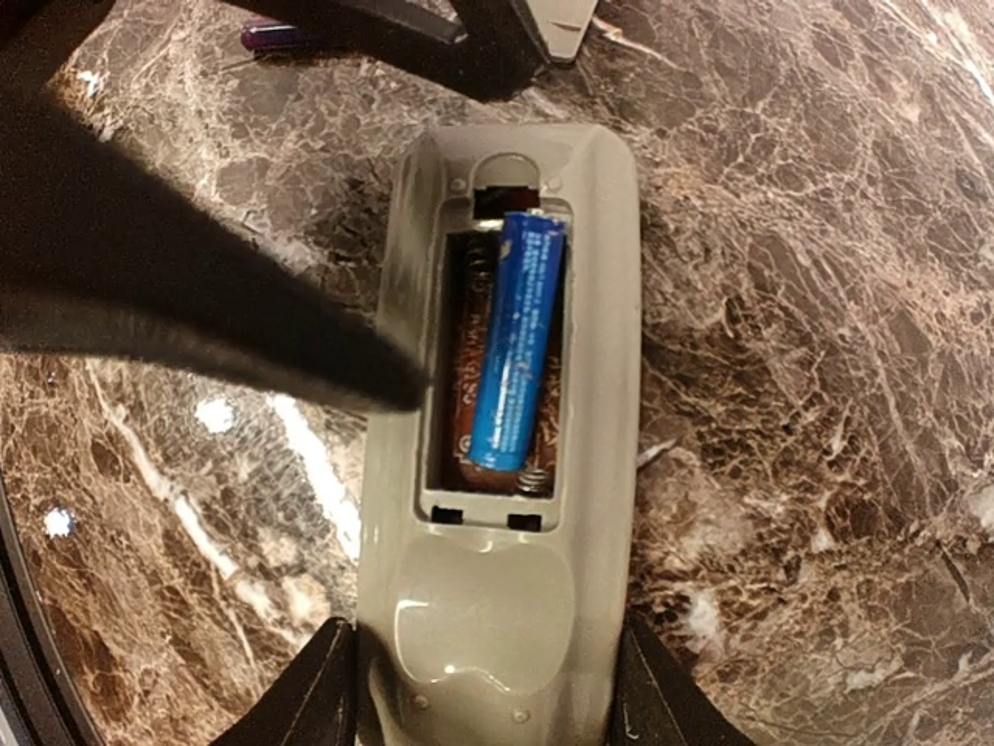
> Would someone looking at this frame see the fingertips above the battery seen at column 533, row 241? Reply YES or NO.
NO.
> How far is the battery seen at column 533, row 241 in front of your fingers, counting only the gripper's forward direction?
About 2.7cm.
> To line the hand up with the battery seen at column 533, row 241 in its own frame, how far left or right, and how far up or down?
0.8cm to the right / 7.0cm up.
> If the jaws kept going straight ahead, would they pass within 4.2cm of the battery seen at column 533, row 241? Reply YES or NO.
NO
